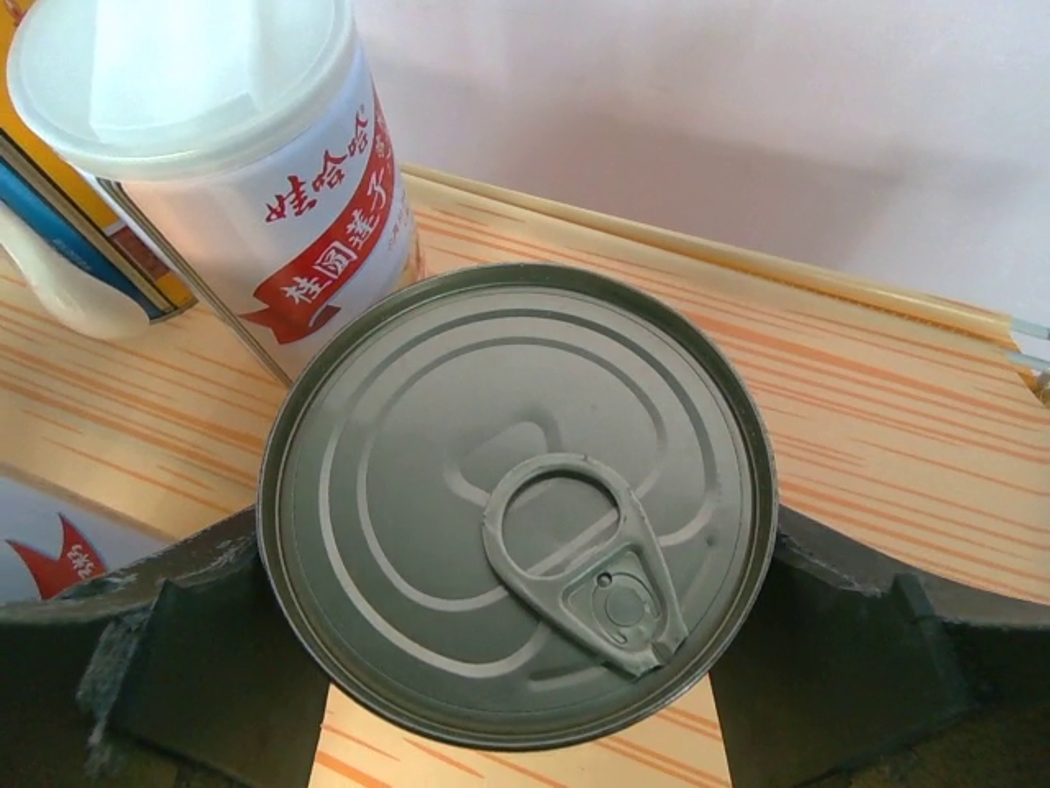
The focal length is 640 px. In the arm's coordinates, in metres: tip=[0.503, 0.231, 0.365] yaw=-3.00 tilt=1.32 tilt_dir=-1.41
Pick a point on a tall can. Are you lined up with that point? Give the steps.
Tall can: pixel (223, 122)
Where the gripper would land if it went straight down: (522, 466)
Gap right in the picture: about -0.048 m
Gap up in the picture: about 0.045 m
Picture right, in the arm's axes = (cos(yaw), sin(yaw)) = (cos(-3.00), sin(-3.00)) = (-0.990, -0.141)
Picture up, in the arm's axes = (-sin(yaw), cos(yaw)) = (0.141, -0.990)
Move = gap right * picture right + gap up * picture up = -0.048 * (-0.990, -0.141) + 0.045 * (0.141, -0.990) = (0.054, -0.038) m
Goal = tip + move = (0.503, 0.231) + (0.054, -0.038) = (0.557, 0.193) m
Distance to move = sqrt(0.054^2 + (-0.038)^2) = 0.066 m
Lined up (within 0.02 m)? 0.066 >= 0.02, so no
